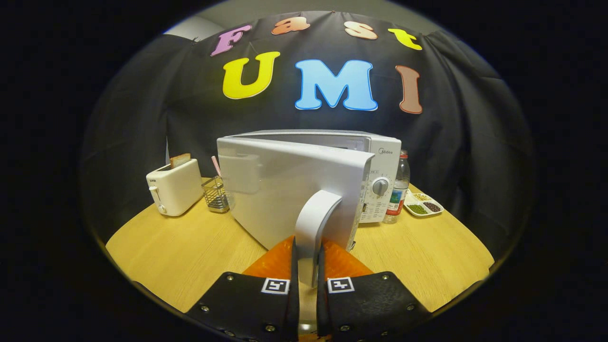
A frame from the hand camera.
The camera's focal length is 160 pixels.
The plastic bottle at <398, 190> — depth? [m] Number only.
0.329

Could you figure out which of the divided snack tray at <422, 205> and the microwave door handle at <314, 223> is farther away?
divided snack tray

In this photo, does pixel <238, 69> lie less than 0.4 m from the point the shot was taken from? (yes/no)
no

